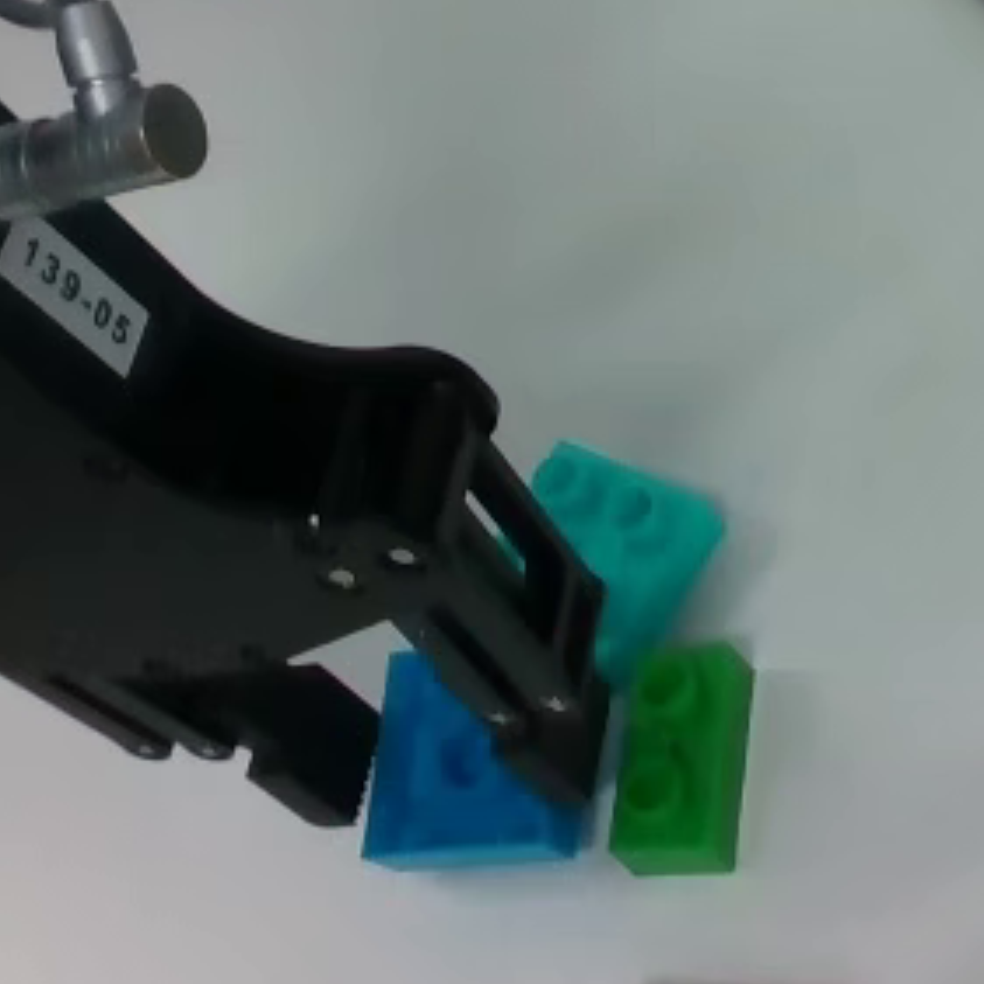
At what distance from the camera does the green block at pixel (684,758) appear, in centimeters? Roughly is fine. around 30 centimeters
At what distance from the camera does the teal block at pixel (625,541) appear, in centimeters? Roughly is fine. around 32 centimeters
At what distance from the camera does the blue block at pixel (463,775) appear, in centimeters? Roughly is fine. around 31 centimeters
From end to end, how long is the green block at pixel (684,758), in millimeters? around 32 millimeters
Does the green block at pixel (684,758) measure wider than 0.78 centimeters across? yes
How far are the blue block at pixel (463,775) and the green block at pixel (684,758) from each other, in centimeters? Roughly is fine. around 3 centimeters
